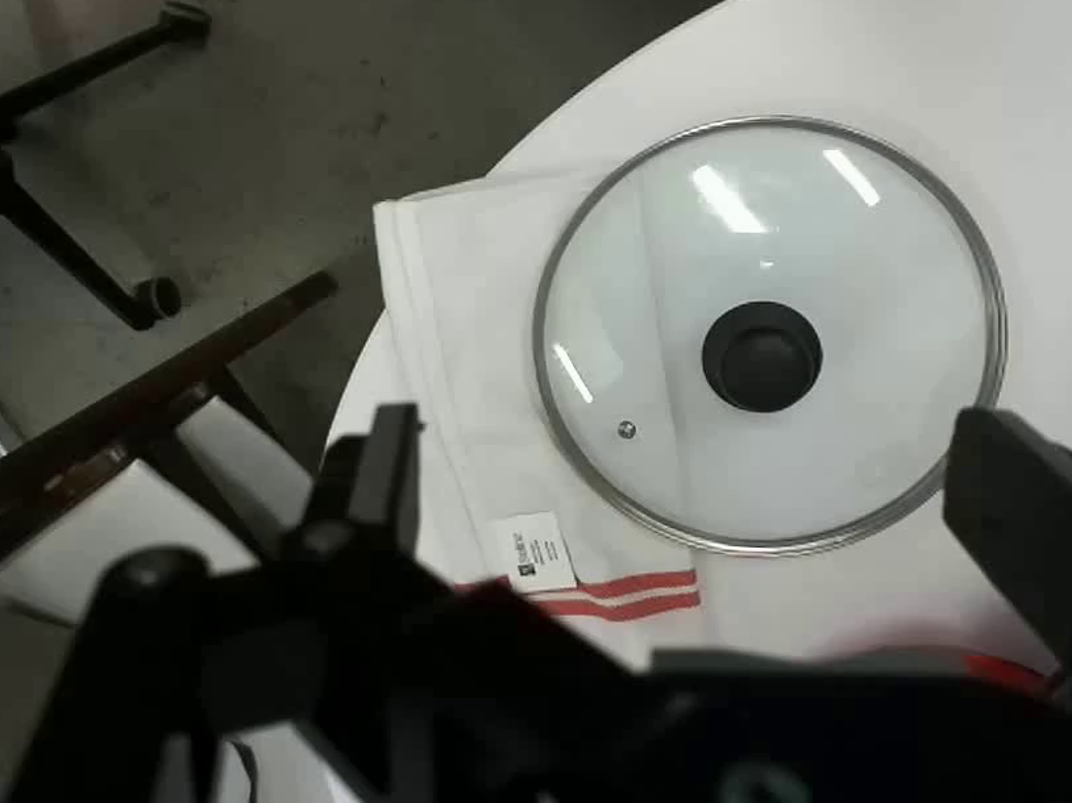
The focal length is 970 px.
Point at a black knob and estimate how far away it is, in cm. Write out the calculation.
Pixel: (763, 350)
Opposite edges: (702, 356), (822, 356)
Apparent size = 822 − 702 = 120 px
True size ≈ 5.9 cm
Distance = focal length × true size / apparent size = 970 × 5.9 / 120 = 47.7 cm
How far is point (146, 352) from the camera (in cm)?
153.5
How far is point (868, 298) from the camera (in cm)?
51.5
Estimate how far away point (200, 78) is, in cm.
140.4
